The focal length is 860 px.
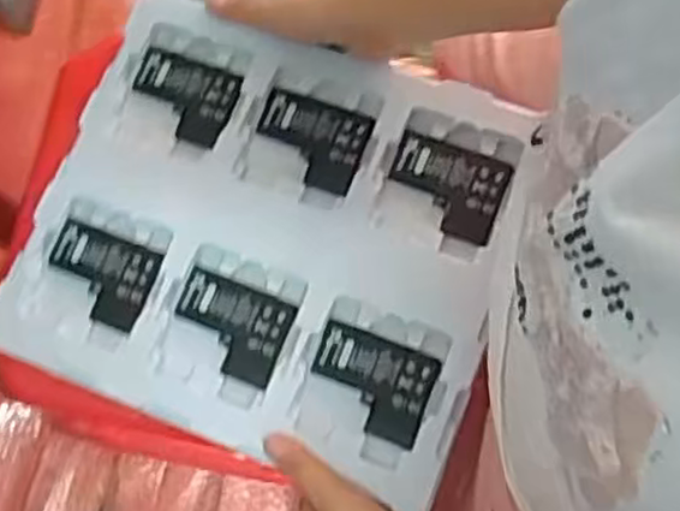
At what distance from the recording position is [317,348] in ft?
1.83

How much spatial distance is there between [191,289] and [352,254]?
0.364 feet

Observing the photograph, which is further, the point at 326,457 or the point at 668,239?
the point at 326,457

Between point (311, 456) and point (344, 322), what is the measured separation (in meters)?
0.09

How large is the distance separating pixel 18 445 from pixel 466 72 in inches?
28.11

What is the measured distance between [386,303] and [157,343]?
0.504 ft

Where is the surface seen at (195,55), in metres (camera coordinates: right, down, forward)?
(-0.105, -0.145, 0.617)

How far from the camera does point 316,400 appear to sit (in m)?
0.55

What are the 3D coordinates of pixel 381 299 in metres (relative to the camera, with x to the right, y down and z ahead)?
(0.027, 0.029, 0.561)

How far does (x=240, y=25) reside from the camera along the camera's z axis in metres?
0.61

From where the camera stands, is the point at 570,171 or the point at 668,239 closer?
the point at 668,239

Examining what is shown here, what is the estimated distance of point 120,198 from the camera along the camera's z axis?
593mm

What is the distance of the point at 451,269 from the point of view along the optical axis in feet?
1.84

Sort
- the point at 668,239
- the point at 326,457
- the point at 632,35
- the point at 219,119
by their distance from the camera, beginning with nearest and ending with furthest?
the point at 668,239 → the point at 632,35 → the point at 326,457 → the point at 219,119

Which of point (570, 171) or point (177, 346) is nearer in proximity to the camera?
point (570, 171)

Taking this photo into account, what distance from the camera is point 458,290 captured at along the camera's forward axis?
55.6 centimetres

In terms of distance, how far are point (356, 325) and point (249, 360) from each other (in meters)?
0.07

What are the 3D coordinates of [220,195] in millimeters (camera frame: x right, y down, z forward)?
(-82, -41, 583)

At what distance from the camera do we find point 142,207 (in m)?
0.59

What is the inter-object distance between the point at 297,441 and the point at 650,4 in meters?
0.37

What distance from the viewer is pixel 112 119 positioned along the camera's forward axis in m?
0.61

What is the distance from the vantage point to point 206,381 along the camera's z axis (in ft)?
1.84

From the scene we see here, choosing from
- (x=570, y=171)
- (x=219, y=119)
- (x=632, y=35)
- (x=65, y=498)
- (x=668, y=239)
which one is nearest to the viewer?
(x=668, y=239)
